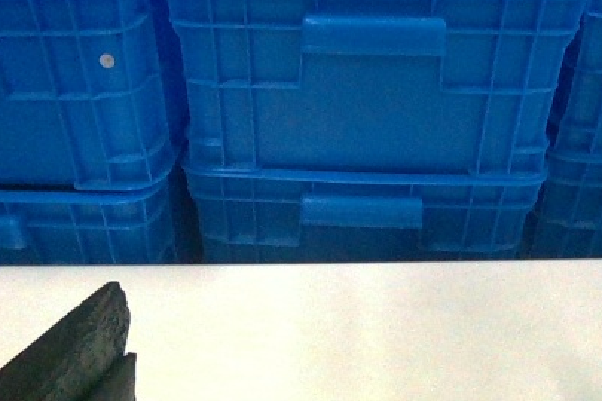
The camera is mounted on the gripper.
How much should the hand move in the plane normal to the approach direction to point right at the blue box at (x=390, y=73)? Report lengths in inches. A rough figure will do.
Right: 2 inches, then down: 4 inches.

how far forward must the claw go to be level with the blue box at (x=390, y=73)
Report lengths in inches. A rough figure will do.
Approximately 14 inches.

